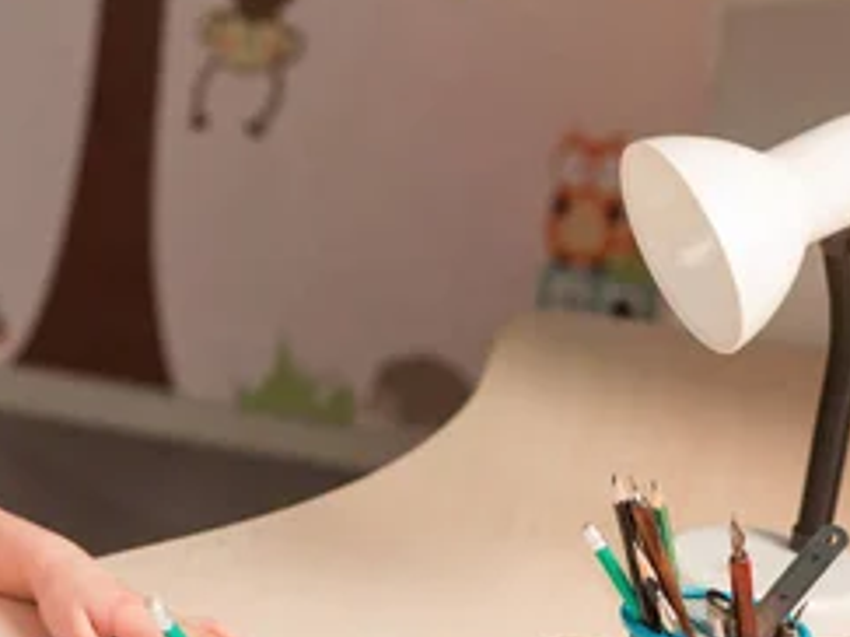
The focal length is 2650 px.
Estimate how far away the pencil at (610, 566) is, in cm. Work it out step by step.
Opposite edges: (590, 523), (640, 621)
Physical span across the line of sight ~ 5.6 cm
Span in pixels = sqrt((640 - 590)**2 + (621 - 523)**2) = 110 px
Depth = focal length * physical span / span in pixels = 2650 * 5.6 / 110 = 134.9 cm
